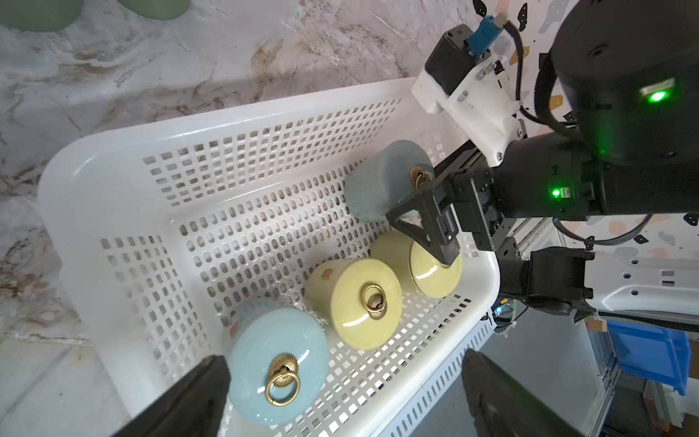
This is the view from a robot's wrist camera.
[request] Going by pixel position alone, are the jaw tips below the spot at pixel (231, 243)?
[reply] yes
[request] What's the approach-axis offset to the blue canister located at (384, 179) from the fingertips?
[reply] 180 millimetres
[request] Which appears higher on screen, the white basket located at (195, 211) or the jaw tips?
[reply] the white basket located at (195, 211)
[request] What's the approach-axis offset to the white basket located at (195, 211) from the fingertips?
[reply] 161 millimetres
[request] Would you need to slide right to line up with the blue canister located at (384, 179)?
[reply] yes
